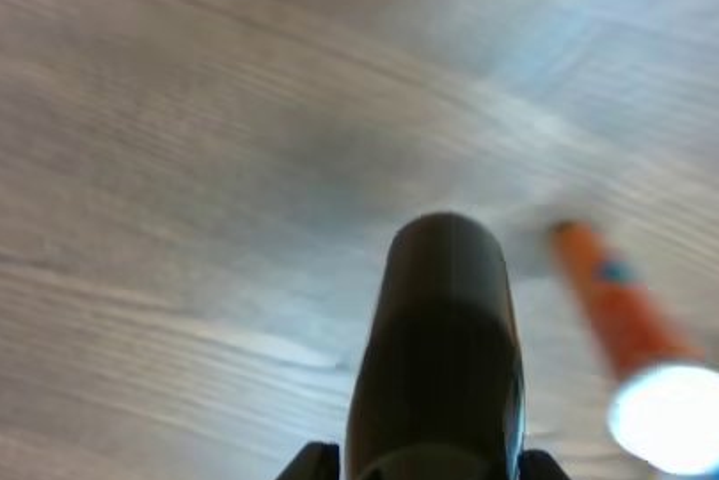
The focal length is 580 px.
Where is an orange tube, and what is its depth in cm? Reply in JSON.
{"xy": [639, 340], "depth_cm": 18.7}
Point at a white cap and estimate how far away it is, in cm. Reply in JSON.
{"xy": [682, 418], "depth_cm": 16.9}
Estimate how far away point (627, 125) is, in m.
0.270
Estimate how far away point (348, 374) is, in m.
0.327
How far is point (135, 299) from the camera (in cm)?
31.0
